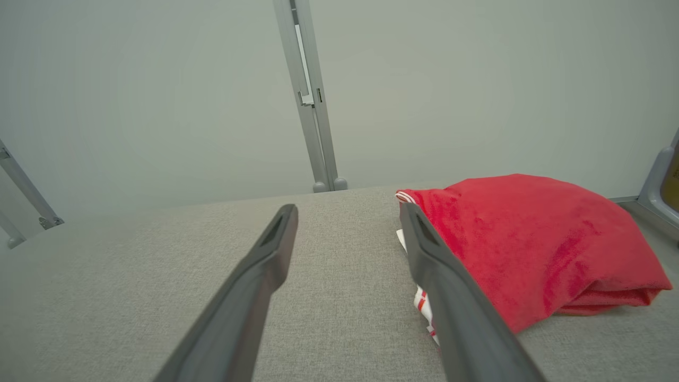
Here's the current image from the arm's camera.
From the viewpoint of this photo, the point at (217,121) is 0.568 m away.
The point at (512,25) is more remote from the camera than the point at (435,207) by 0.215 m.
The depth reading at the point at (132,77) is 0.521 m.
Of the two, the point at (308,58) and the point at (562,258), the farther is the point at (308,58).
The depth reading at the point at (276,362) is 0.203 m.
